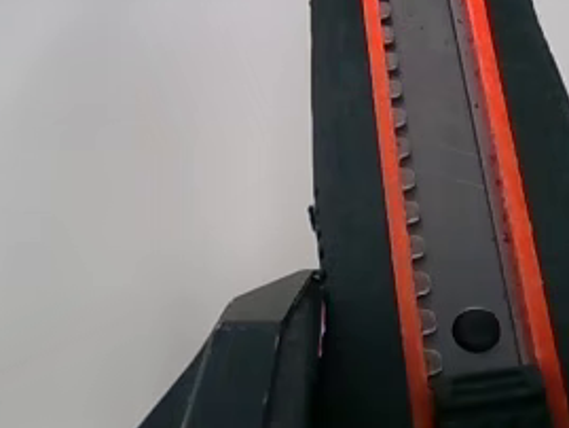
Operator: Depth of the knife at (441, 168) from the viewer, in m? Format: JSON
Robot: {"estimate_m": 0.103}
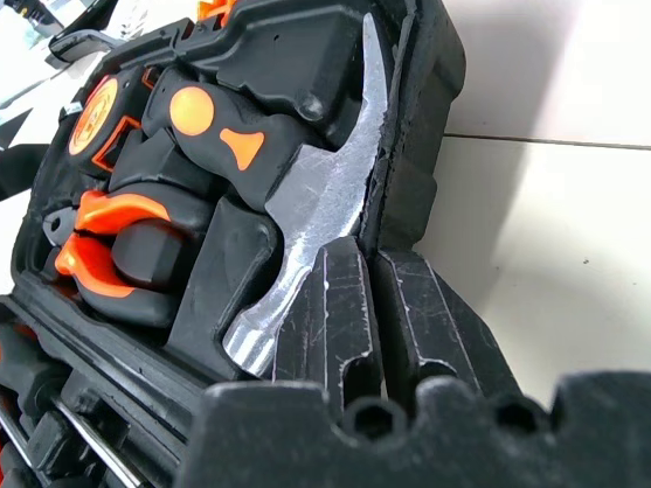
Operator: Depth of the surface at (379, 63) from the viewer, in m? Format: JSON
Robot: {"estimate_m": 0.120}
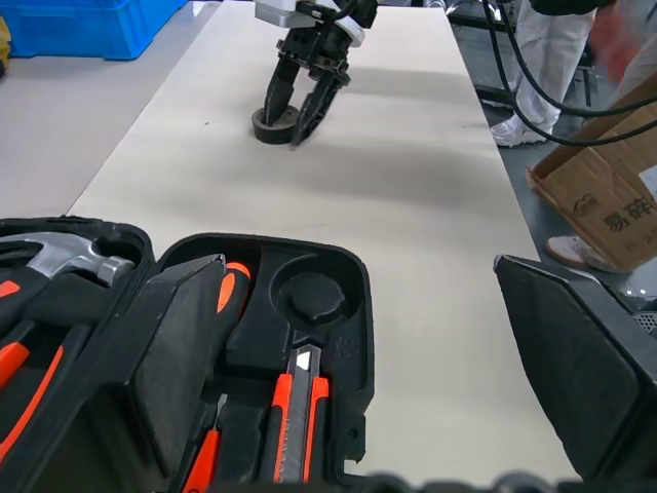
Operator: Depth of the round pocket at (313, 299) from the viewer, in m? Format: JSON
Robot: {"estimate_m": 0.252}
